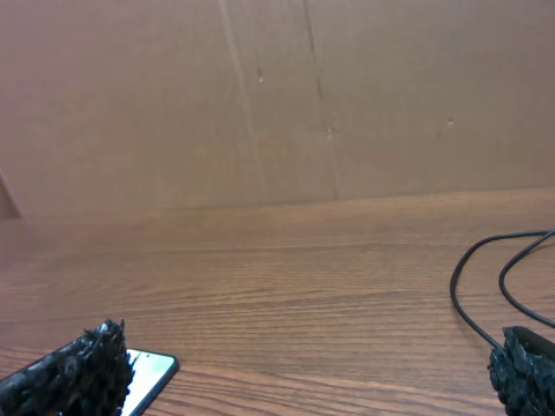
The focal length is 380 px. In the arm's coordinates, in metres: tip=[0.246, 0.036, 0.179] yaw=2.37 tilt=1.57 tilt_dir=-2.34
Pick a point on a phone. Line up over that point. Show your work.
Phone: at (156, 365)
Where the gripper would land: below the image
Offset right in the image: about -0.195 m
Offset up in the image: about 0.189 m
Image right, in the arm's axes = (cos(yaw), sin(yaw)) = (cos(2.37), sin(2.37)) = (-0.717, 0.697)
Image up, in the arm's axes = (-sin(yaw), cos(yaw)) = (-0.697, -0.717)
Move = offset right * image right + offset up * image up = -0.195 * (-0.717, 0.697) + 0.189 * (-0.697, -0.717) = (0.008, -0.271) m
New position = tip + move = (0.246, 0.036) + (0.008, -0.271) = (0.254, -0.235) m
Distance to move = sqrt(0.008^2 + (-0.271)^2) = 0.271 m
Lined up before the move (within 0.02 m)? 0.271 >= 0.02, so no
